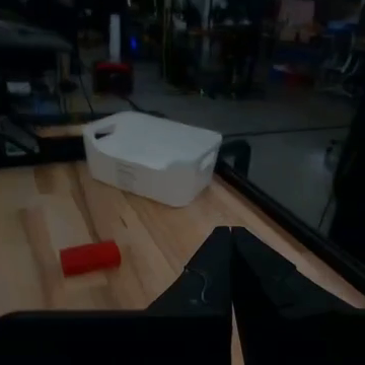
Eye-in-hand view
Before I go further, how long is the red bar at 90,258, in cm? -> 6.1cm.
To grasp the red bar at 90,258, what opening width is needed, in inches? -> 1.1in.
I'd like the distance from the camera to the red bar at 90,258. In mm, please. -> 350mm.
